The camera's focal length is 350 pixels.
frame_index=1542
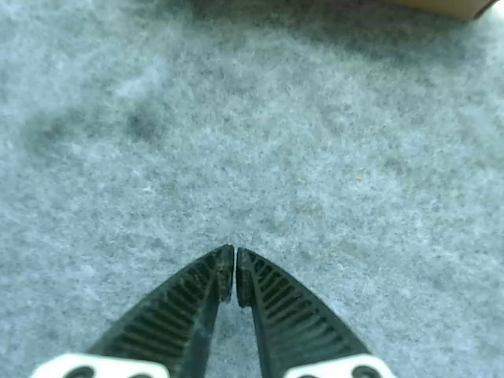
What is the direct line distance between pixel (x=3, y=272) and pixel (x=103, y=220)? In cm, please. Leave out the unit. 4.0
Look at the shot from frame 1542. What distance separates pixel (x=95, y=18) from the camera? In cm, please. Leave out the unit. 14.5
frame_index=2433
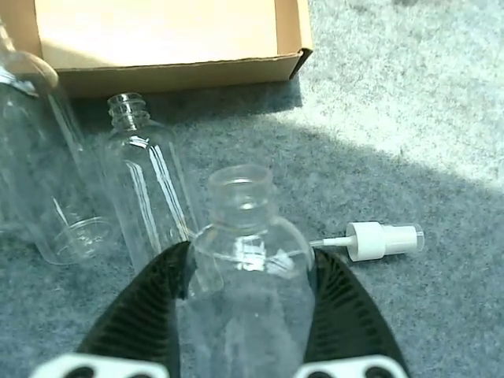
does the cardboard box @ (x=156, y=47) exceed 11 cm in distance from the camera Yes.
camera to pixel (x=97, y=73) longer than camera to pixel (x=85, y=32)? No.
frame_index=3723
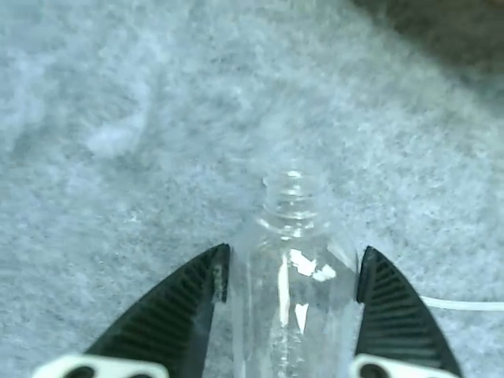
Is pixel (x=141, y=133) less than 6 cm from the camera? No.
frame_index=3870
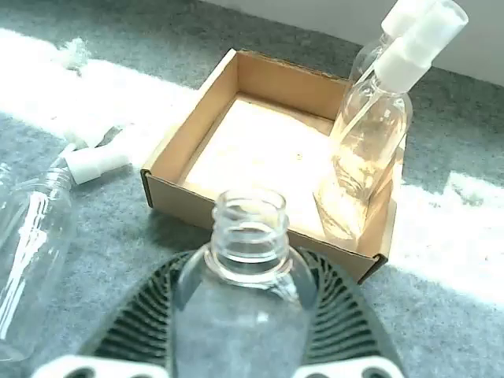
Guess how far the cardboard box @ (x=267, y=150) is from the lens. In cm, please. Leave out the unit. 28.9
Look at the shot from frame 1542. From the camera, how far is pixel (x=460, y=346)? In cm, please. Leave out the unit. 13.4
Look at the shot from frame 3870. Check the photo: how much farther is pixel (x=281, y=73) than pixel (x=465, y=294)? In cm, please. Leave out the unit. 7.2
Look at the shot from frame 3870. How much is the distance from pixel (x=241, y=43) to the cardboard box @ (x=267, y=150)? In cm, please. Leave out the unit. 15.6
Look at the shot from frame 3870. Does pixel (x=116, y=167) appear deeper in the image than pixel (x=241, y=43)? No.
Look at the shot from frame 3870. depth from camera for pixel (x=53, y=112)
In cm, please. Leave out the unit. 29.2
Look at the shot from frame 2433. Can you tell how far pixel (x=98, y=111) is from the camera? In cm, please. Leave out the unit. 20.8
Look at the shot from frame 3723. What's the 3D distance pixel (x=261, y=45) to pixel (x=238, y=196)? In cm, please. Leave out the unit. 5.1
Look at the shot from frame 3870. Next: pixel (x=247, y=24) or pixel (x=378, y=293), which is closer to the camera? pixel (x=378, y=293)
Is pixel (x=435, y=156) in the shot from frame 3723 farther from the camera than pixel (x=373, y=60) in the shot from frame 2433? No.
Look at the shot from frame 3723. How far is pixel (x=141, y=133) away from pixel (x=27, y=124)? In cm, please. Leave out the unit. 3.8
